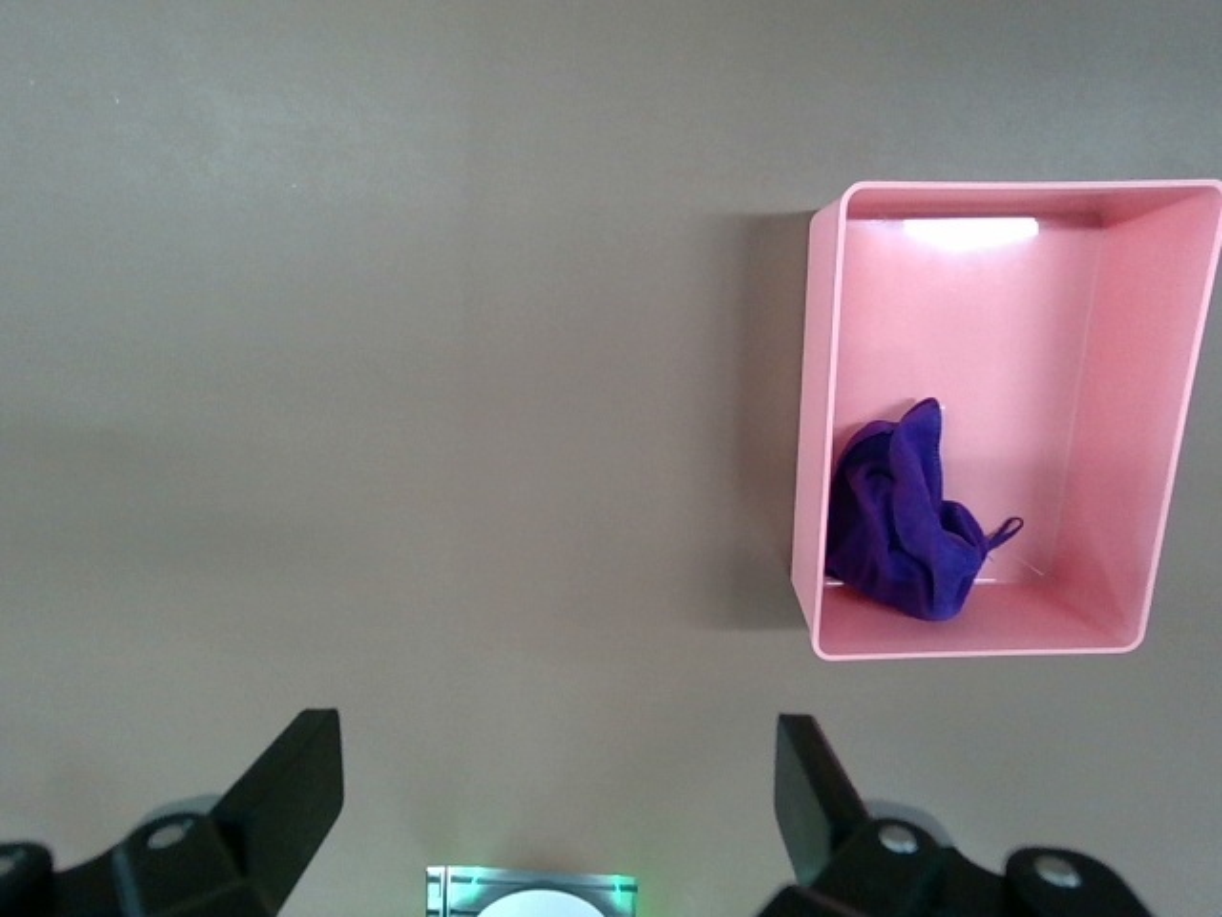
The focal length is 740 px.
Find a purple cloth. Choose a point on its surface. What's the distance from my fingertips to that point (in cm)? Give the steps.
Where the fingertips would meet: pixel (567, 730), depth ≈ 16.4 cm
Purple cloth: pixel (905, 545), depth ≈ 52.7 cm
Forward = object depth - fingertip depth = 52.7 - 16.4 = 36.3 cm
Right of the fingertips ≈ 21.9 cm
Down from the fingertips ≈ 0.0 cm
Straight-line distance = √(forward² + right² + down²) = √(36.3² + 21.9² + 0.0²) = 42.4 cm
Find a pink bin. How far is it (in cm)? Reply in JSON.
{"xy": [1041, 306], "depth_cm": 55.9}
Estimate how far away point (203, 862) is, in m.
0.10
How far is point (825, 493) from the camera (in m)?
0.50
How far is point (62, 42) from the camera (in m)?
0.50
